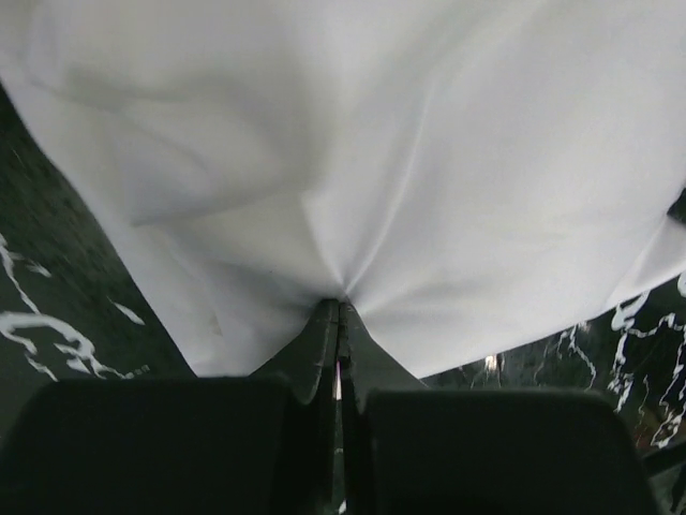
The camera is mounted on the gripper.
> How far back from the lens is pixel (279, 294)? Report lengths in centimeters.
13.6 cm
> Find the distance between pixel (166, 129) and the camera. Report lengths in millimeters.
107 mm
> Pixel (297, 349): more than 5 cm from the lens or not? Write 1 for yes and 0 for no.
1
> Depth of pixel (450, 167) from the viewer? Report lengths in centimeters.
13.5 cm
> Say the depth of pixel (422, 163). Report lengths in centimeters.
13.1 cm
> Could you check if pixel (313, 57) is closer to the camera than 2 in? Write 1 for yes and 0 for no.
0
